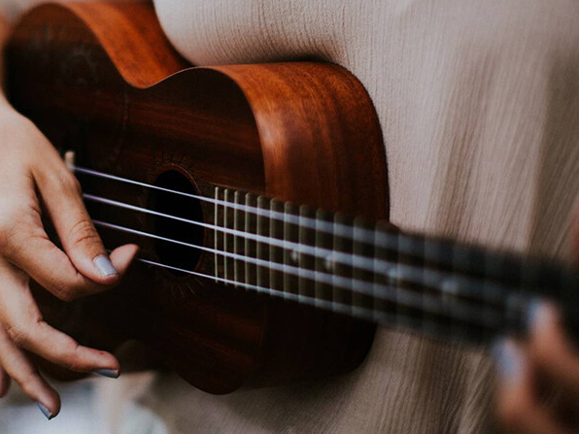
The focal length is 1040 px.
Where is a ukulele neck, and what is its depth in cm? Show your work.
Position in the image: (376, 270)
Endpoints: (213, 235), (574, 299)
Size in the image = sqrt((574 - 213)^2 + (299 - 235)^2) = 367 px
Actual size ≈ 19.5 cm
Distance = focal length * actual size / size in the image = 1040 * 19.5 / 367 = 55.3 cm
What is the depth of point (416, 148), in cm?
61.1
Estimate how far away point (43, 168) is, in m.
0.76
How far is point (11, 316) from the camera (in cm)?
72.1
